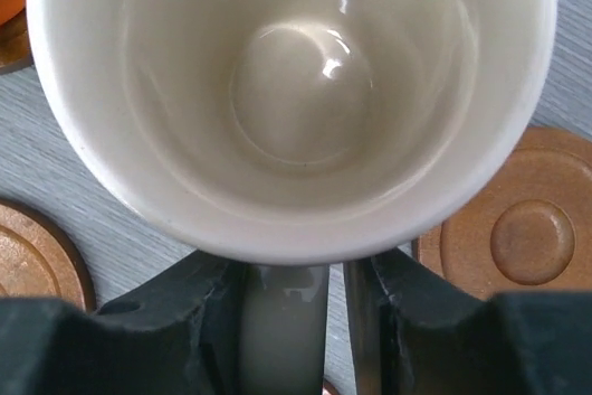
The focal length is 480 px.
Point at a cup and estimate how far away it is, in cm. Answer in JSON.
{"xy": [292, 36], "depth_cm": 14.6}
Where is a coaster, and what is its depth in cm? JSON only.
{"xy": [548, 233], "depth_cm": 22.9}
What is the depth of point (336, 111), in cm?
14.8
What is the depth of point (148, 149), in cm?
9.6
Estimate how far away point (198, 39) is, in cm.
12.6
